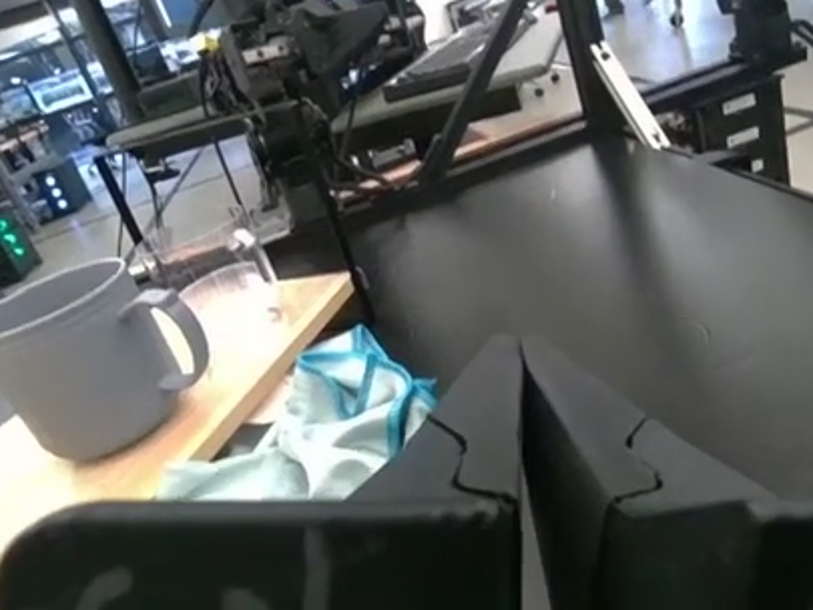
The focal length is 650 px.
Q1. Is the gripper to the left of the light blue cloth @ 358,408 in the image? (Y/N)
A1. N

Q2. From the tips of the fingers, how far forward along the approach axis is the cup @ 67,342? No need to be exact.
A2. roughly 201 mm

Q3. The gripper must shift which way to line up with the cup @ 67,342, left or right?
A3. left

Q4. find the forward offset of the light blue cloth from the fingertips along the gripper's axis
No need to be exact.
A4. roughly 217 mm

